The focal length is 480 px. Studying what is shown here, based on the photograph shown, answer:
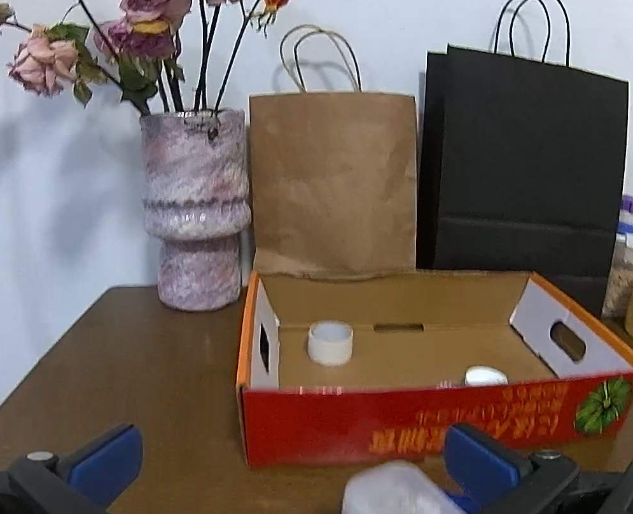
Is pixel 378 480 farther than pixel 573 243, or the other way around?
pixel 573 243

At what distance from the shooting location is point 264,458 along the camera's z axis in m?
0.309

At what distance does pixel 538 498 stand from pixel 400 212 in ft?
1.688

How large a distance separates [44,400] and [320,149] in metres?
0.412

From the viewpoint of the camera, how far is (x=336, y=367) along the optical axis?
17.71 inches

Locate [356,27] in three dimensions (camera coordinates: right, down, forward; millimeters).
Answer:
(55, -304, 573)

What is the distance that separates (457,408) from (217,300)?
0.350 m

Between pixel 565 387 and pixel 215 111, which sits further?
pixel 215 111

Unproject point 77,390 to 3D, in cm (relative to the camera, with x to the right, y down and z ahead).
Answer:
(-22.4, 12.1, 39.3)

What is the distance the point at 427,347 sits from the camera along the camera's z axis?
49.6cm

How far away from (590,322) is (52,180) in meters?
0.721

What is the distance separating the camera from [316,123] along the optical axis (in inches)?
22.09

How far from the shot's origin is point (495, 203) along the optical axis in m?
0.528

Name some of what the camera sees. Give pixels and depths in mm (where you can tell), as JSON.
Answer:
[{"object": "red cardboard box", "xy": [438, 420]}, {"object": "brown paper bag", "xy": [333, 182], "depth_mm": 569}, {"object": "black paper bag", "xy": [520, 172], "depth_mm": 518}, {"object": "white tape roll", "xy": [331, 342], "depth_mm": 448}, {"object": "translucent white plastic bottle", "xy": [393, 513], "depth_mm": 181}, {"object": "white cap", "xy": [485, 376]}]

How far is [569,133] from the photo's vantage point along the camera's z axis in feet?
1.646

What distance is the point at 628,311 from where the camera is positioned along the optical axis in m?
0.546

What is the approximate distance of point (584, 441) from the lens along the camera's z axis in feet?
1.094
